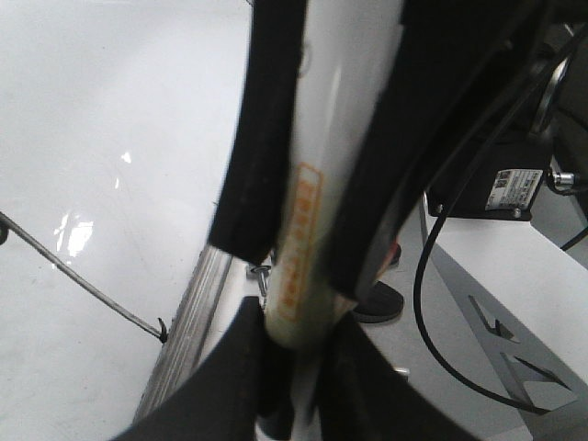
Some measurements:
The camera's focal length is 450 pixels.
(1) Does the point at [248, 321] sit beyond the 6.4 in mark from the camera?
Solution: Nope.
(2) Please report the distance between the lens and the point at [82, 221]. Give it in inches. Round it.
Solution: 9
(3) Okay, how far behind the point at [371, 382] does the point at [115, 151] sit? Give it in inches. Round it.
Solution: 7
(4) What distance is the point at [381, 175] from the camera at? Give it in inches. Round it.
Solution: 3
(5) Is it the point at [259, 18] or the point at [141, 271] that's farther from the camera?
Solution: point at [141, 271]
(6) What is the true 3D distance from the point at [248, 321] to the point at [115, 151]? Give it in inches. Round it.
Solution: 8
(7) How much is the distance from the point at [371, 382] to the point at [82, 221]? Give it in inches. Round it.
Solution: 8
